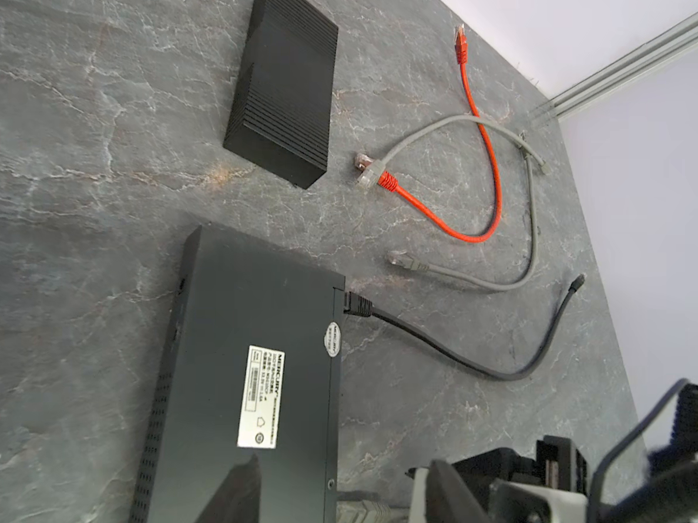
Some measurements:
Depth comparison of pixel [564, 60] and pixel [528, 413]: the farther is pixel [564, 60].
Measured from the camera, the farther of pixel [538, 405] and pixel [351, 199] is pixel [538, 405].
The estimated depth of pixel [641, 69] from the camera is 74.9 cm.
